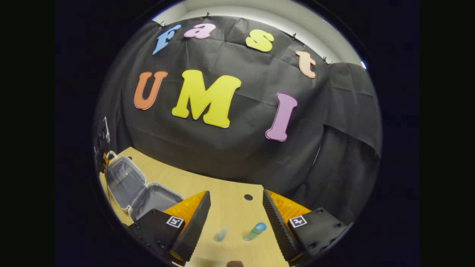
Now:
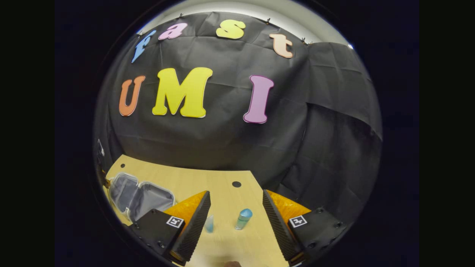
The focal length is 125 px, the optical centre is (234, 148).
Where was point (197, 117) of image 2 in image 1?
[220, 126]
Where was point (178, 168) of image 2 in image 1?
[191, 174]
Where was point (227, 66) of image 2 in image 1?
[255, 78]
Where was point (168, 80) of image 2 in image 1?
[193, 83]
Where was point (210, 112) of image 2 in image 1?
[234, 124]
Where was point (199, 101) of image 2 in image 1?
[224, 111]
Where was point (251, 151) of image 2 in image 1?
[266, 166]
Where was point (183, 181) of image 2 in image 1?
[195, 188]
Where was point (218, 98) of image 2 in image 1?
[243, 110]
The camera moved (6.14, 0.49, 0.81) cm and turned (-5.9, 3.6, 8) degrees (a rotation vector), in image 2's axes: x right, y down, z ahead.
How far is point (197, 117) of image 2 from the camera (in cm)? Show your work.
Match in image 1: (220, 126)
Lens distortion: too large to triangulate
Estimated depth ≈ 67.0 cm
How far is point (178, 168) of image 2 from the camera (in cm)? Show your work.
Match in image 1: (191, 174)
Lens distortion: too large to triangulate
Estimated depth ≈ 74.3 cm
